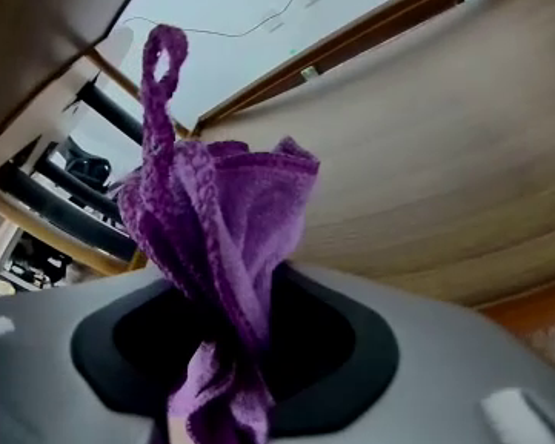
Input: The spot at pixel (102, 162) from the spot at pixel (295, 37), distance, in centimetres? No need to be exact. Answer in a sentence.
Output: The spot at pixel (295, 37) lies at a distance from the spot at pixel (102, 162) of about 180 centimetres.
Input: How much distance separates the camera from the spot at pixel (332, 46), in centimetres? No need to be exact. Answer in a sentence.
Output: The distance from the camera to the spot at pixel (332, 46) is 21 centimetres.
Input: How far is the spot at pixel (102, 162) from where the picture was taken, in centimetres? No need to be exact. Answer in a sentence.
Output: The estimated depth of the spot at pixel (102, 162) from the camera is 158 centimetres.
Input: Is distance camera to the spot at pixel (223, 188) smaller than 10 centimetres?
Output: Yes.
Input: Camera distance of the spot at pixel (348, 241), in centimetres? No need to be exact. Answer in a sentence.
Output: The range from the camera to the spot at pixel (348, 241) is 14 centimetres.
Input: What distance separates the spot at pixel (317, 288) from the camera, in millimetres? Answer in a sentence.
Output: The spot at pixel (317, 288) is at a depth of 89 millimetres.
